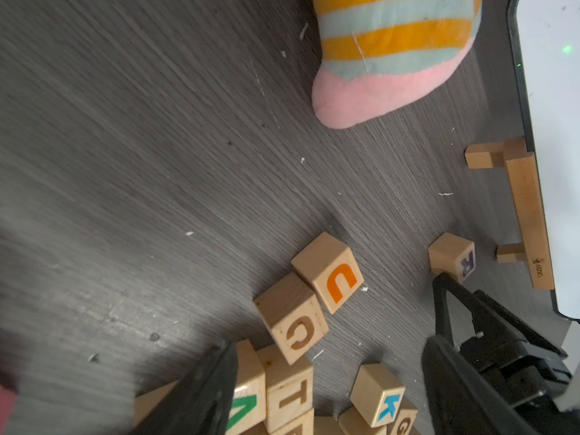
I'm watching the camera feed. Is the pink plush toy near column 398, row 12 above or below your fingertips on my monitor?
Above
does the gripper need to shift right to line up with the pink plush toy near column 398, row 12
Yes
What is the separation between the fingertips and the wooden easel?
Roughly 236 mm
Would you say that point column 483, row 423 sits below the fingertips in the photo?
Yes
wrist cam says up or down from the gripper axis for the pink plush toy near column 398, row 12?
Up
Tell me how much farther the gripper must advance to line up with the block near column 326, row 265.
Roughly 63 mm
